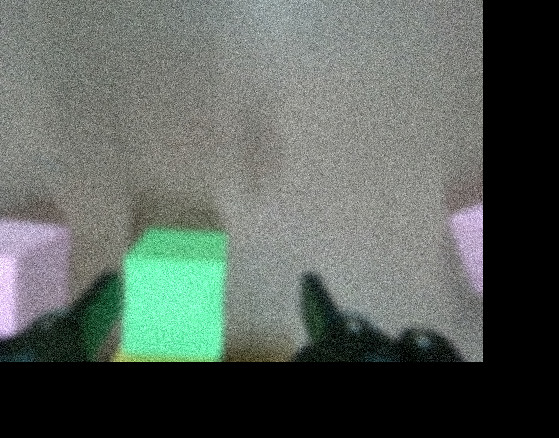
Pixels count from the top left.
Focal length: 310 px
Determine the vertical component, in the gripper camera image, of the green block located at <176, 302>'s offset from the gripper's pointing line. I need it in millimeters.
down: 8 millimeters
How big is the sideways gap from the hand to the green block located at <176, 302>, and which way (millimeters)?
left: 19 millimeters
